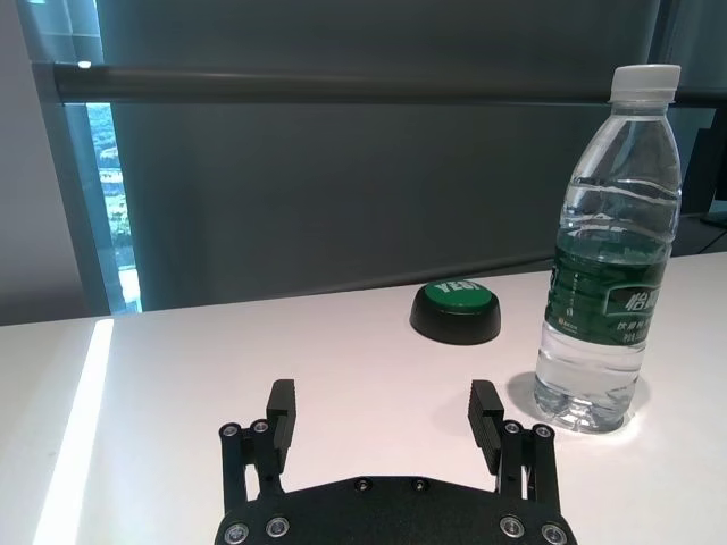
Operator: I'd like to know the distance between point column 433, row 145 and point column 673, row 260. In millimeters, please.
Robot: approx 552mm
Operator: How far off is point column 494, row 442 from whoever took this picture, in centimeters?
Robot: It's about 14.0cm away.
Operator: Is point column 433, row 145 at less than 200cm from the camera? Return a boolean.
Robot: true
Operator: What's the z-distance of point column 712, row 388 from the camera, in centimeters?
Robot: I'd say 33.4cm.
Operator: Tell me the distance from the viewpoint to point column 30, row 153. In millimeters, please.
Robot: The depth is 411mm.
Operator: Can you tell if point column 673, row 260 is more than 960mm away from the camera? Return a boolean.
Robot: false
